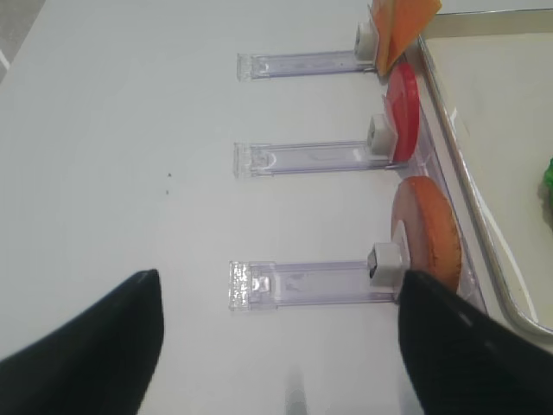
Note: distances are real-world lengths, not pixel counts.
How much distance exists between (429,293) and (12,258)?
0.376 meters

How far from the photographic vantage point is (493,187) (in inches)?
14.75

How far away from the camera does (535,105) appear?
16.76 inches

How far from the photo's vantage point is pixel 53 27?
569 mm

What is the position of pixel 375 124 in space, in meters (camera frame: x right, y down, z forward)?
(0.086, -0.056, 0.373)

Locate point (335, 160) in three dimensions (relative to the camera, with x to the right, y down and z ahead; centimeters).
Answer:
(5.6, -2.6, 40.3)

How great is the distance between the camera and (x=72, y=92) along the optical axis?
1.595 ft

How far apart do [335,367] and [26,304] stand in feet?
0.813

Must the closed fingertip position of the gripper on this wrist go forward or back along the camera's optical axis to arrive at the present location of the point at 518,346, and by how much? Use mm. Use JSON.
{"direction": "back", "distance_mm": 42}

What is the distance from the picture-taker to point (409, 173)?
0.391m

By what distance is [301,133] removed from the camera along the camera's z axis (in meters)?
0.426

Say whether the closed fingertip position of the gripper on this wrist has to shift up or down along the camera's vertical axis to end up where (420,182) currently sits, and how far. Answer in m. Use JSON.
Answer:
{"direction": "up", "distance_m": 0.031}

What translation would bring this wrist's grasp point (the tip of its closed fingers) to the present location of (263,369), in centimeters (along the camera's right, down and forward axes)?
(-1.1, 10.1, 18.0)

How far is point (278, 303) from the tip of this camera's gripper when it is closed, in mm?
215

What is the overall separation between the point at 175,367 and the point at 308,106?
0.912 feet

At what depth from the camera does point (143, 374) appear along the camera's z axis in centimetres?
10.5

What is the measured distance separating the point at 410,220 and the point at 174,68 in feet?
1.137

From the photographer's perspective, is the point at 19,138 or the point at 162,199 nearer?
the point at 162,199

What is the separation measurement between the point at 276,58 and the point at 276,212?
0.698 feet

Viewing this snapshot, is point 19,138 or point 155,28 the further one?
point 155,28

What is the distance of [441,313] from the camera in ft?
0.302

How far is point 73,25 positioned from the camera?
0.569 metres

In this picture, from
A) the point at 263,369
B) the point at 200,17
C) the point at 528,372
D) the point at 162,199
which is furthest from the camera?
the point at 200,17

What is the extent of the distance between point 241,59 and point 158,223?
0.231 metres

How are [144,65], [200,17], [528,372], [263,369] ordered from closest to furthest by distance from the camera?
[528,372] → [263,369] → [144,65] → [200,17]

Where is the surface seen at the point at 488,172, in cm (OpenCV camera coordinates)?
(19.0, -1.4, 38.4)

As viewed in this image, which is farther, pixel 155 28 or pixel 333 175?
pixel 155 28
